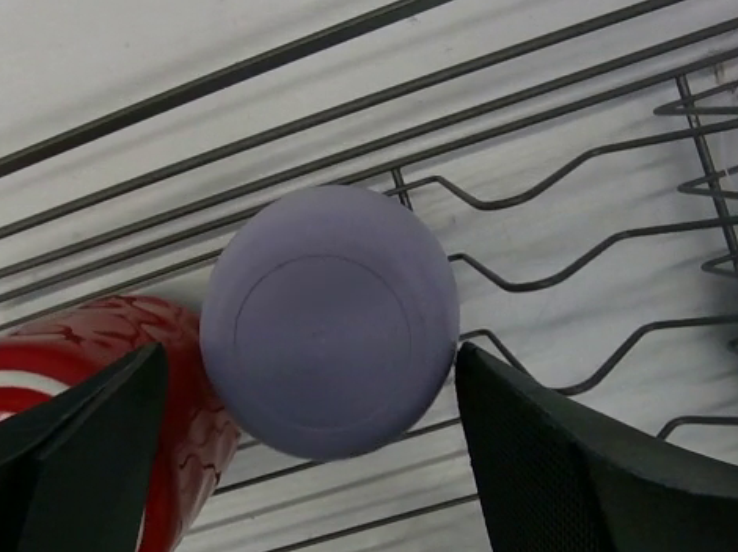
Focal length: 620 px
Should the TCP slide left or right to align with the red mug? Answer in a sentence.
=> I'm going with left.
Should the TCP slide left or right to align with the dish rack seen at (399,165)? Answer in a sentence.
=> I'm going with right.
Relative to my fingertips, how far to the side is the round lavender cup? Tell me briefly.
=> Approximately 0.6 cm to the right.
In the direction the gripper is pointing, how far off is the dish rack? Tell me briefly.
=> Looks like 11.4 cm.
